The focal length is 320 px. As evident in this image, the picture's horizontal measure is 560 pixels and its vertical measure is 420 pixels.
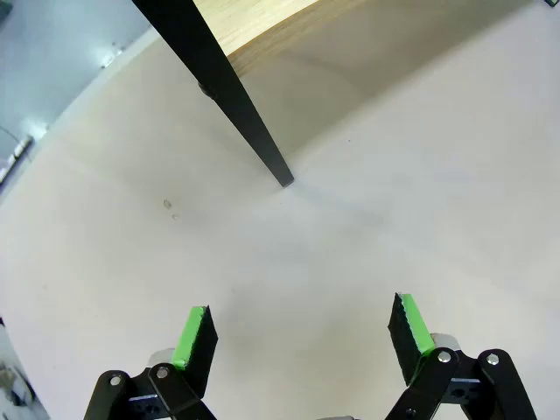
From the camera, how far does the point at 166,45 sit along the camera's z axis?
27.2cm

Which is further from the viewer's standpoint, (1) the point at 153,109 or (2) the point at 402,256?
(1) the point at 153,109

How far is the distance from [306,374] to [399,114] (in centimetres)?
21.9

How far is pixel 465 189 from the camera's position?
0.221 meters

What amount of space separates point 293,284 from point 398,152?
130mm

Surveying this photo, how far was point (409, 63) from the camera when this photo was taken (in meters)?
0.238

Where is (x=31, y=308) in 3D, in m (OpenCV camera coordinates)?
(-0.282, 0.105, 0.267)

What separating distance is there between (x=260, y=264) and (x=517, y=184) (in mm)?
226

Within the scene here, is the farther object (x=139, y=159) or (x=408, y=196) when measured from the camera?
(x=139, y=159)

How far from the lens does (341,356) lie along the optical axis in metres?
0.222

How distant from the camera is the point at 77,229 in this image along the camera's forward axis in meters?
0.265

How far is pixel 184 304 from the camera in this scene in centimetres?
24.3

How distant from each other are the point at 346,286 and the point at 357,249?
0.029 metres

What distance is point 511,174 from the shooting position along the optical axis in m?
0.216

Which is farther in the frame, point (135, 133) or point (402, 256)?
point (135, 133)

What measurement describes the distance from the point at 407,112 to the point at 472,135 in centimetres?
6.0

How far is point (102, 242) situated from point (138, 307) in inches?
2.70

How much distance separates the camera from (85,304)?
0.257m

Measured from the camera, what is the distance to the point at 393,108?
0.775 ft

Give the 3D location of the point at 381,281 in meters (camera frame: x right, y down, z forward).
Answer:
(0.074, 0.049, 0.224)

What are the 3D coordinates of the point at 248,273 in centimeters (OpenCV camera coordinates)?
(-2.5, 4.5, 23.9)
